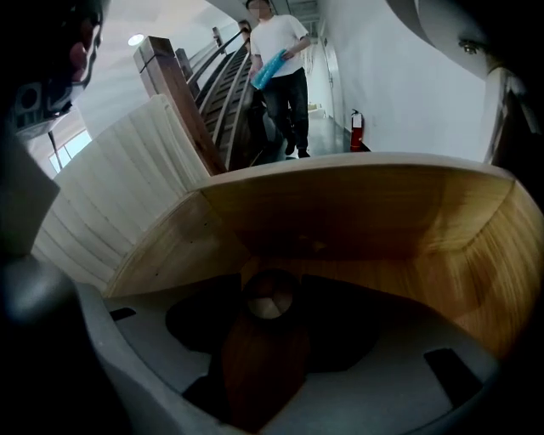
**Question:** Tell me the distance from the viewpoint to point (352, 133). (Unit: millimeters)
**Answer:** Roughly 1251 millimeters.

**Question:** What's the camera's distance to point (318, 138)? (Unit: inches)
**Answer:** Roughly 77.6 inches.

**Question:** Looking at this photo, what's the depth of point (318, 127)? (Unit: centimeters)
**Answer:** Roughly 248.3 centimeters.

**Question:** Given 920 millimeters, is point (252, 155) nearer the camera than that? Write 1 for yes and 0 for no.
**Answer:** 0

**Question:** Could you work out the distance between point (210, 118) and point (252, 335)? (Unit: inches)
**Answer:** Roughly 61.3 inches.

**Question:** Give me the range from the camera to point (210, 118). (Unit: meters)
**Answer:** Roughly 1.038 meters.

